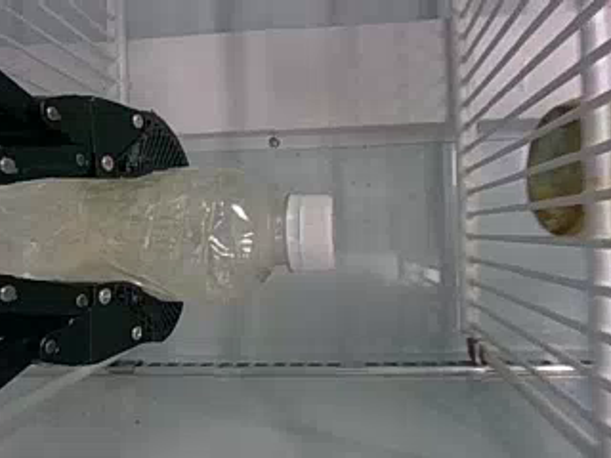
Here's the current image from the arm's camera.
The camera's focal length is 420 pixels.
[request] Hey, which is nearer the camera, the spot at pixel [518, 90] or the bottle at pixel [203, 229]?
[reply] bottle at pixel [203, 229]
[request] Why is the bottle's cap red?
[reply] The bottle's cap is actually white, not red.
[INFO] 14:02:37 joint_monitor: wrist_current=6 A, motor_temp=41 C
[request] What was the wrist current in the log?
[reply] The wrist current was 6 A.
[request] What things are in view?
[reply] A bottle, black gripper fingers, white wire racks, a brownish-green round object
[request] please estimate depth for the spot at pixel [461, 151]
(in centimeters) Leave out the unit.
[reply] 31.3
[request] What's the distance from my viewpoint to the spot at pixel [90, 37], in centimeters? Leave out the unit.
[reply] 35.8
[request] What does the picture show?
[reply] A black gripper holds a cloudy plastic bottle between white wire racks, with a rounded brownish-green object behind the bars on the right.
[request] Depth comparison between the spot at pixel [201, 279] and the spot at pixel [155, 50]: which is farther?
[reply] spot at pixel [155, 50]
